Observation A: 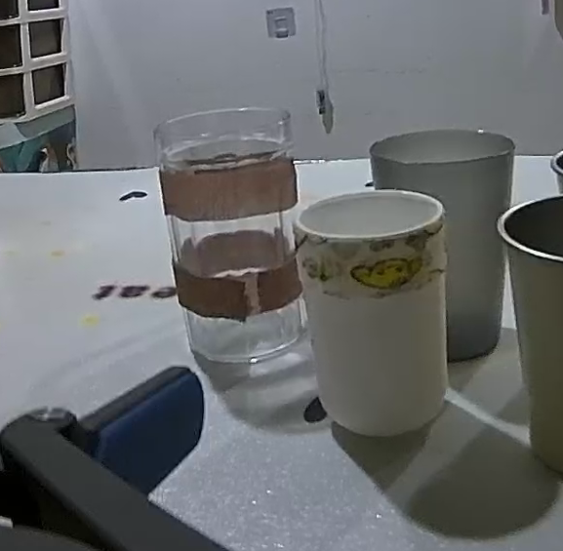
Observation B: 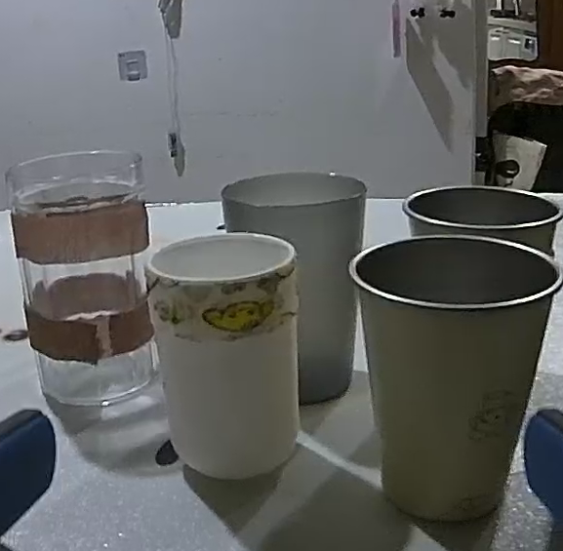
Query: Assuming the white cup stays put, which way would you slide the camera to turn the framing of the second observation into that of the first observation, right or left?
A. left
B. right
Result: A
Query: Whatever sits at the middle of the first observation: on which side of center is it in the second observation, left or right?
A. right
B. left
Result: B
